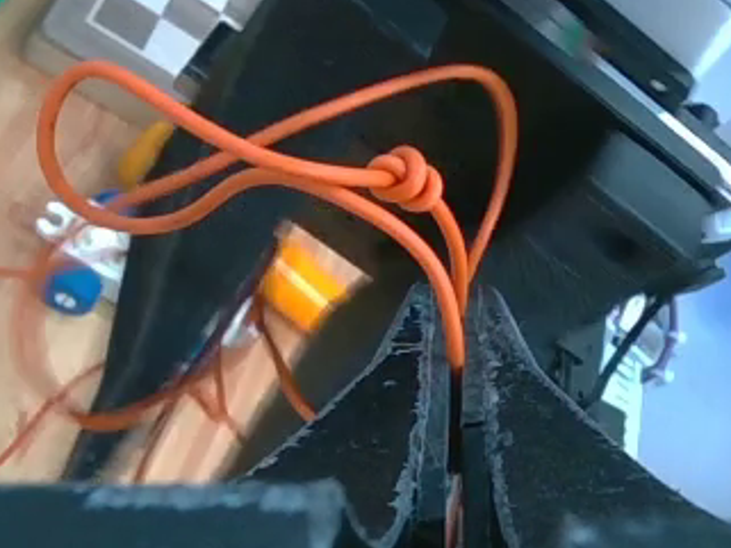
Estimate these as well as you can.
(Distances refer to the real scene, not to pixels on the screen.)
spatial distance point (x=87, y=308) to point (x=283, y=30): 365 millimeters.
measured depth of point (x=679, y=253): 150 millimeters.
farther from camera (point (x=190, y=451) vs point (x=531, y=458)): Point (x=190, y=451).
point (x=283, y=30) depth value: 142 millimeters.
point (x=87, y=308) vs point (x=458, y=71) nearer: Point (x=458, y=71).
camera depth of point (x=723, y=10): 167 millimeters.
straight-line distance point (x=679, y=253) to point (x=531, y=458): 78 millimeters.
